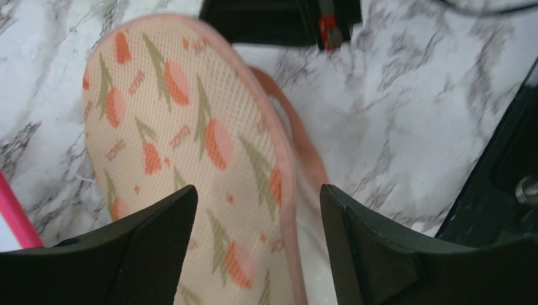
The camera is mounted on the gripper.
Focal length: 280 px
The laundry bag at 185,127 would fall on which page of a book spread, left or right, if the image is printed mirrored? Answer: Right.
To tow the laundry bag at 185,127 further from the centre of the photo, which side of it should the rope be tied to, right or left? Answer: Left.
